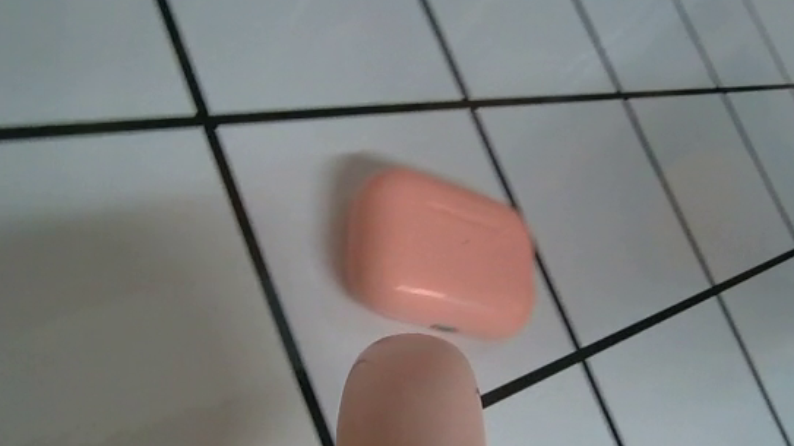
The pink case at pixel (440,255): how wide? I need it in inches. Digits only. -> 2.3
